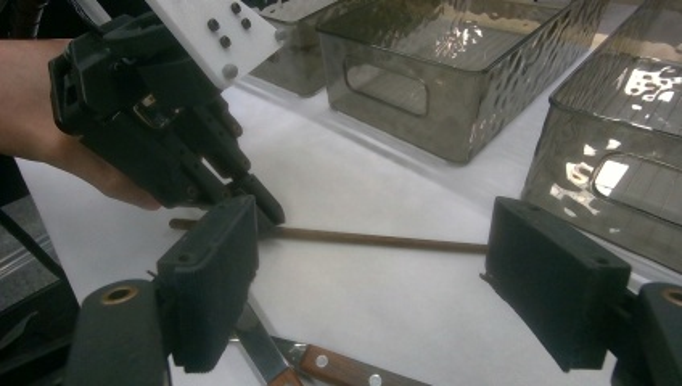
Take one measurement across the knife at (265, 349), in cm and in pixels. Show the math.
Real size ≈ 1.3 cm
Edges: (251, 359), (274, 344)
Size in pixels = √((274 − 251)² + (359 − 344)²) = 27 px
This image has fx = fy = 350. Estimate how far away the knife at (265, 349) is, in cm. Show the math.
Depth = focal length × real size / size in pixels = 350 × 1.3 / 27 = 16.9 cm
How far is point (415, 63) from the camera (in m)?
0.235
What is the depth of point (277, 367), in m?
0.170
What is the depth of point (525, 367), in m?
0.165
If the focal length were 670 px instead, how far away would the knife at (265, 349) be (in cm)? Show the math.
Depth = focal length × real size / size in pixels = 670 × 1.3 / 27 = 32.3 cm
